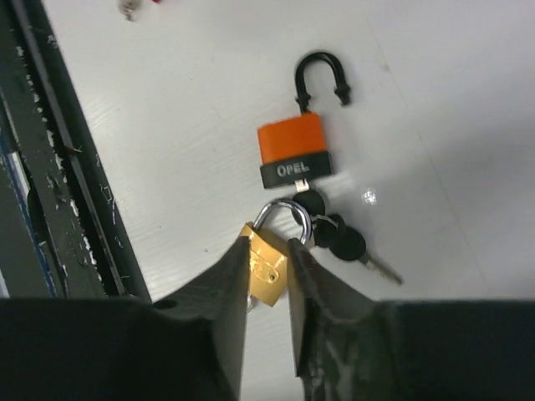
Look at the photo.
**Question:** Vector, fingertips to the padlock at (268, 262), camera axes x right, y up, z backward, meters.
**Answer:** 0.000, -0.020, -0.067

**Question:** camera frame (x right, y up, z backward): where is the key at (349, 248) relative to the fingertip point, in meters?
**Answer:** 0.051, -0.010, -0.060

